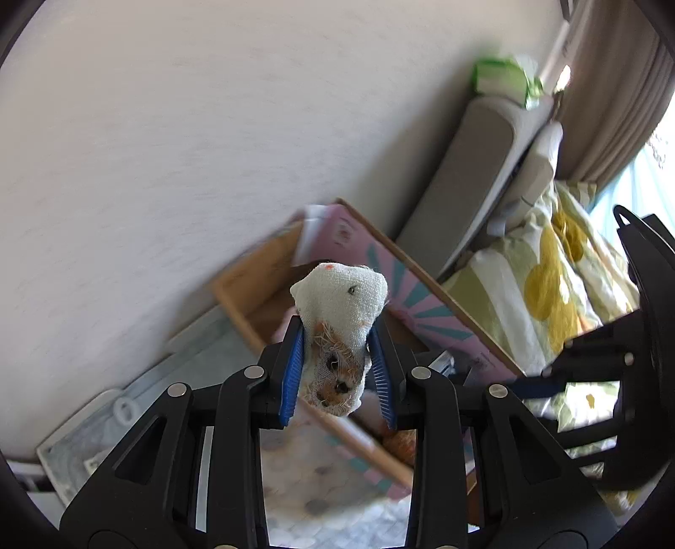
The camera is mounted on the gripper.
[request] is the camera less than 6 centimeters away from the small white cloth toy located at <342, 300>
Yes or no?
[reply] No.
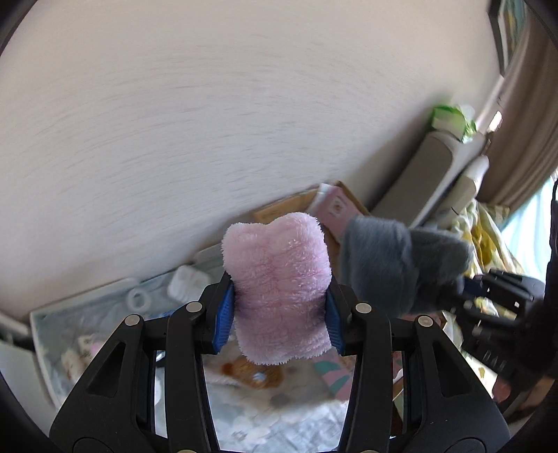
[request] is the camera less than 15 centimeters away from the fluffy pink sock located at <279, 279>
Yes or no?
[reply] Yes.
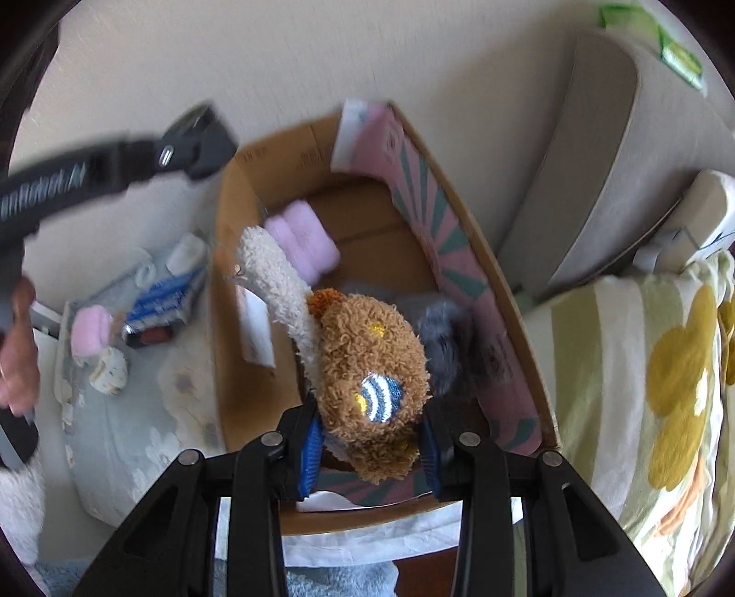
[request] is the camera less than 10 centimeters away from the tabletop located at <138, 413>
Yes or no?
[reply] No.
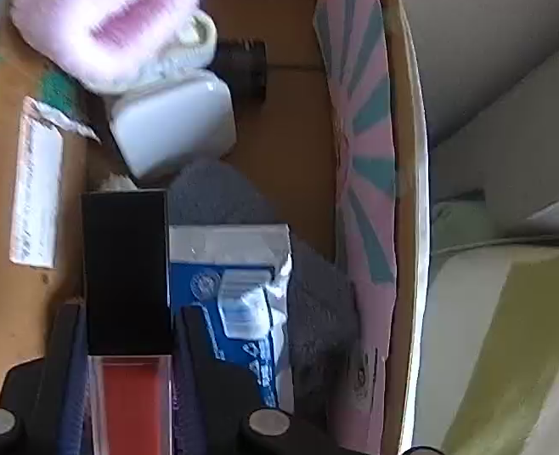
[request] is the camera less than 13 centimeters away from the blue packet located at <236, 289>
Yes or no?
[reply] No.
